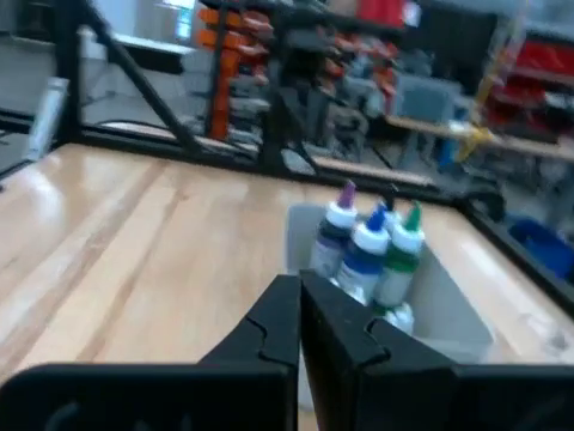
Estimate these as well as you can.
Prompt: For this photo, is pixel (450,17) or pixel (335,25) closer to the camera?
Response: pixel (335,25)

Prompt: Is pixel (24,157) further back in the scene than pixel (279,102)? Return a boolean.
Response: true

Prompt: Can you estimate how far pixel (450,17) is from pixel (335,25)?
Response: 2.25 metres

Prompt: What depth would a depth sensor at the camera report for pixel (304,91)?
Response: 0.49 metres

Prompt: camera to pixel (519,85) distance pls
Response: 3.64 metres

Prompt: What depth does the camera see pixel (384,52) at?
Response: 2.11 metres

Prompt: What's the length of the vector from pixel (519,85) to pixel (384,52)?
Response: 2.23 metres

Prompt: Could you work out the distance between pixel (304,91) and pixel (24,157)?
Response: 0.43 metres

